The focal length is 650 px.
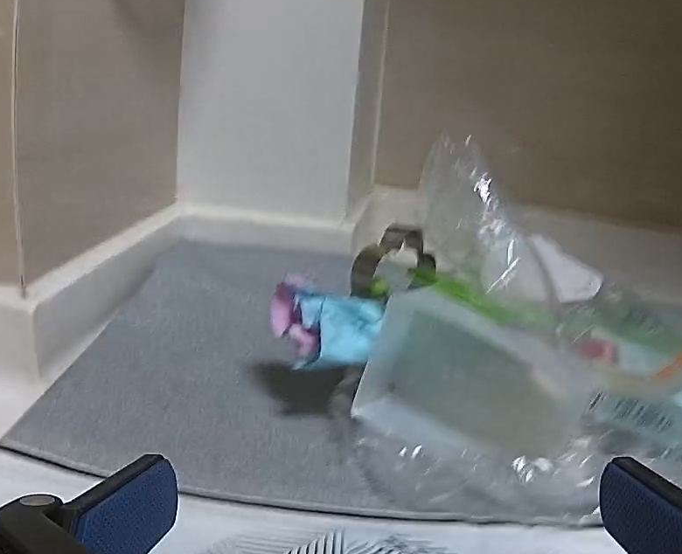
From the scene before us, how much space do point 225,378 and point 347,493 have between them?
119 millimetres

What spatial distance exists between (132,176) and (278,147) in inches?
4.86

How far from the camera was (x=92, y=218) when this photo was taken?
1.349 ft

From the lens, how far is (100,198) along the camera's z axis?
41.8 cm

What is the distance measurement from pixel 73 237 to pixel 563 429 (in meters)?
0.308

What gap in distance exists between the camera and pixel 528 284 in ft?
1.029

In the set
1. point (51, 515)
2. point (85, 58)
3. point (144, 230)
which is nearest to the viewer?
point (51, 515)

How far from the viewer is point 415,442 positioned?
0.305 metres

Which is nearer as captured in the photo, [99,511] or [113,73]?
[99,511]

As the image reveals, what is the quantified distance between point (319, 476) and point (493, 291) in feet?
0.399

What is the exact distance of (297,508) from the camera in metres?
0.248

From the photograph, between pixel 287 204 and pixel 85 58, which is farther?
pixel 287 204

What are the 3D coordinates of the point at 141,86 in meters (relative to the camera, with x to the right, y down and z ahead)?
(-0.149, -0.141, 0.451)

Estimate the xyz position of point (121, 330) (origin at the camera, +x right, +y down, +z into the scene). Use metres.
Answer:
(-0.137, 0.032, 0.390)

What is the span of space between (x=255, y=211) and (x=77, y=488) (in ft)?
1.080

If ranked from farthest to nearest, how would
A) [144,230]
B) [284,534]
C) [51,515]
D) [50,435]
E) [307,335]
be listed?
[144,230] > [307,335] > [50,435] > [284,534] > [51,515]

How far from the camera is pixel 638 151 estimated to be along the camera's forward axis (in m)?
0.604

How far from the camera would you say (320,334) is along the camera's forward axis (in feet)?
1.027

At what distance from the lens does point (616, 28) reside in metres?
0.573

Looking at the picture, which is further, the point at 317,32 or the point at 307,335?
the point at 317,32

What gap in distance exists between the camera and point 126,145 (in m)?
0.442

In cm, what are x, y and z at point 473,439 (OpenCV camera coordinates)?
(6.3, 7.8, 30.2)

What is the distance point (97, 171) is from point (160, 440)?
207 millimetres
